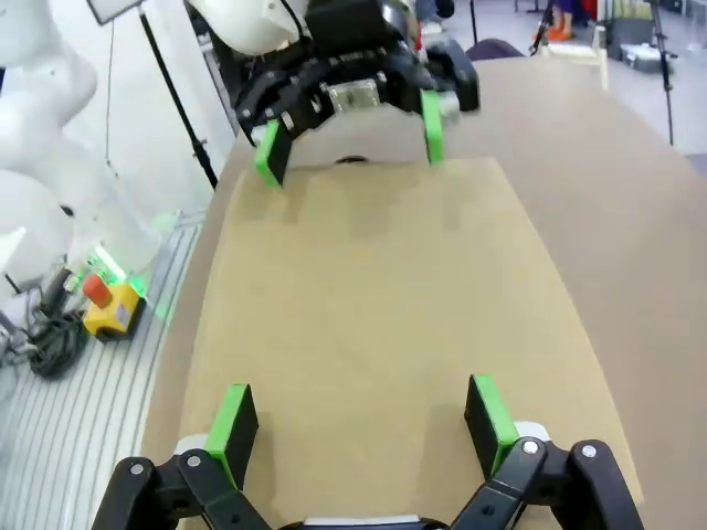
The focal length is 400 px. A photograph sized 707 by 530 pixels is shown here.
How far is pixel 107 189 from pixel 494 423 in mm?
643

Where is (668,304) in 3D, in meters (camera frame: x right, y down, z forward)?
(0.241, 0.024, 0.239)

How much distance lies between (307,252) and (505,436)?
0.453 ft

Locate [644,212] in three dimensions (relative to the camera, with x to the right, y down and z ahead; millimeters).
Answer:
(274, -57, 306)

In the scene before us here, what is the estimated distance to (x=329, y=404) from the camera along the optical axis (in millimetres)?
144

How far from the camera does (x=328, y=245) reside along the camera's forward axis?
0.681ft

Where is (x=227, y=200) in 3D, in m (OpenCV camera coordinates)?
(-0.160, -0.091, 0.482)

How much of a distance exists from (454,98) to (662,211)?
0.266m

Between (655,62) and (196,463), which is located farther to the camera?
(655,62)

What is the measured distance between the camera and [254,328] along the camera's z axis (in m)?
0.176

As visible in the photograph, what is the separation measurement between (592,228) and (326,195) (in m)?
0.239

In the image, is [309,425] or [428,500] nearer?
[428,500]

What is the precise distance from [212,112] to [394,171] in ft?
5.509

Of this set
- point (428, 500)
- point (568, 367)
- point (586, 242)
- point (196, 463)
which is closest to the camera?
point (196, 463)

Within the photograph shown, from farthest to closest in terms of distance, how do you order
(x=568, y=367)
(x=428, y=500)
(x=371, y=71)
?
(x=371, y=71), (x=568, y=367), (x=428, y=500)

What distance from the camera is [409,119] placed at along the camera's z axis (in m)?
0.513

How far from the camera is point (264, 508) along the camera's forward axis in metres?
0.117

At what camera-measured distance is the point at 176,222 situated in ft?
2.413

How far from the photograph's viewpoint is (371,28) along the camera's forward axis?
22.6 centimetres

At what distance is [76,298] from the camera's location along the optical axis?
0.574 m

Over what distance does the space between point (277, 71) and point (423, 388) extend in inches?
9.21

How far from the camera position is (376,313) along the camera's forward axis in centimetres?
17.2

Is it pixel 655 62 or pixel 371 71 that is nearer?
pixel 371 71
